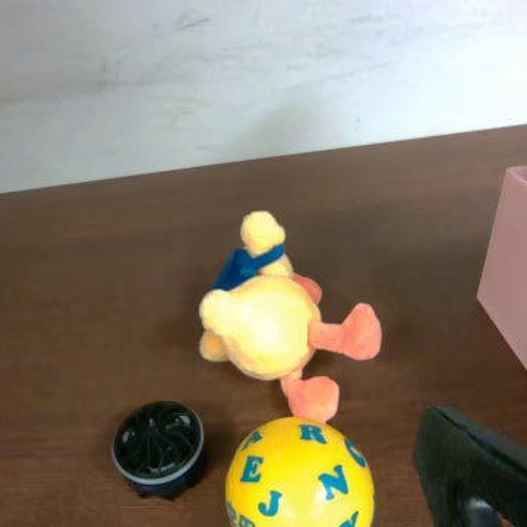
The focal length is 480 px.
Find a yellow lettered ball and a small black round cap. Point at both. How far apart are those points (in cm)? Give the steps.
Yellow lettered ball: at (299, 477), depth ≈ 20.6 cm
Small black round cap: at (158, 454), depth ≈ 25.7 cm
Difference in the image plane ≈ 6.6 cm
Depth difference = 25.7 - 20.6 = 5.1 cm
Total distance = √(difference in the image plane² + depth difference²) = √(6.6² + 5.1²) = 8.3 cm
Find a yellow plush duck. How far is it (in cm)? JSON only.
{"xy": [267, 331], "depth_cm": 28.5}
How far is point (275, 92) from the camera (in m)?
0.567
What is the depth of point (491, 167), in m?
0.499
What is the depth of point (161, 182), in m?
0.602
